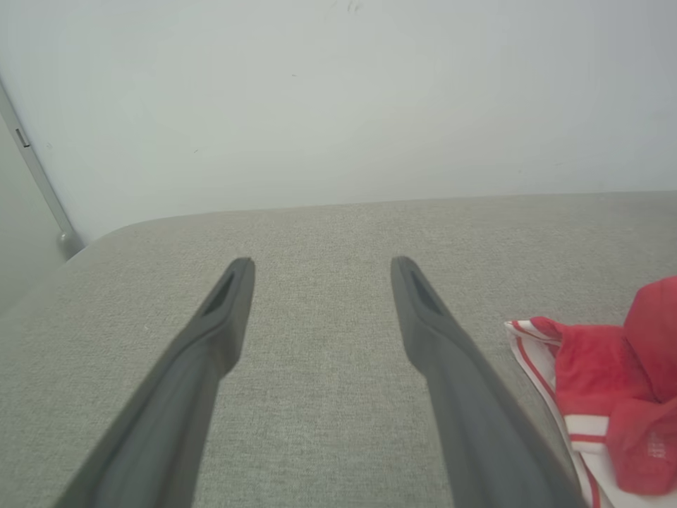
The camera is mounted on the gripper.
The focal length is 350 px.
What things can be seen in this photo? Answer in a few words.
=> Red and white cloth, grey surface, white backdrop, gripper fingers
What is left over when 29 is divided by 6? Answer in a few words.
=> A remainder of 5
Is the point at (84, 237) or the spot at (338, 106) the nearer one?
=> the spot at (338, 106)
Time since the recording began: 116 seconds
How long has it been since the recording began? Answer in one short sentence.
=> It has been 116 seconds since the recording began.
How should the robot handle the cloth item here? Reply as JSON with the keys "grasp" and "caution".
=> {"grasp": "pinch a raised fold of the fabric", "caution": "lift slowly so it does not slip or snag"}
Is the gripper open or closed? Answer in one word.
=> Open
